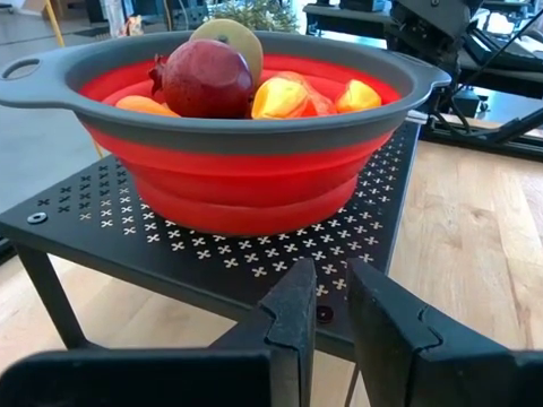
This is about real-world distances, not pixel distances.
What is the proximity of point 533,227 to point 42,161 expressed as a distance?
250.7 centimetres

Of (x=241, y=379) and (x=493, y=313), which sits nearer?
(x=241, y=379)

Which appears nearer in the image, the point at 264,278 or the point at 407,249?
the point at 264,278

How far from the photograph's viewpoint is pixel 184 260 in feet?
0.618

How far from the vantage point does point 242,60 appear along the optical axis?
19.3cm

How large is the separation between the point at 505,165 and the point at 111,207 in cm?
60.3

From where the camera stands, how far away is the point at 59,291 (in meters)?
0.259

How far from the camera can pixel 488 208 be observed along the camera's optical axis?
0.475m

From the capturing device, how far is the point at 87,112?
0.458 ft

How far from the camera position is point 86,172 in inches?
10.19

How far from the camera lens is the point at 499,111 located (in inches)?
32.11

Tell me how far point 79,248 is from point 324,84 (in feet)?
0.641

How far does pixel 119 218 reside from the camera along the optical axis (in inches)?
8.53

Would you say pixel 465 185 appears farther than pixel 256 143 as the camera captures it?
Yes

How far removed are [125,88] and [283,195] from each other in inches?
5.70

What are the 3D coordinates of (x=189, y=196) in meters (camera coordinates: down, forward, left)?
(-0.003, 0.171, 0.037)

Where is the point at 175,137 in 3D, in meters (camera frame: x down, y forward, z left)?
(-0.024, 0.137, 0.035)
